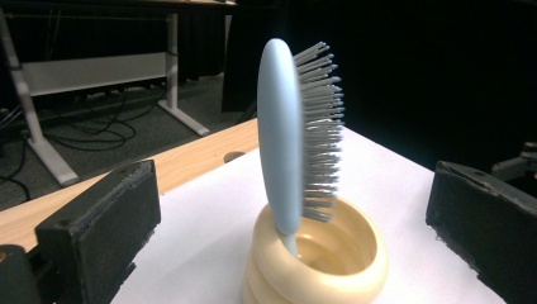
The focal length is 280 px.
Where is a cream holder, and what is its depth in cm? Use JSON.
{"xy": [355, 245], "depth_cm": 23.8}
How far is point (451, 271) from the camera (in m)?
0.322
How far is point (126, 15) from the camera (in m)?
1.393
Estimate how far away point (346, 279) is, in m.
0.177
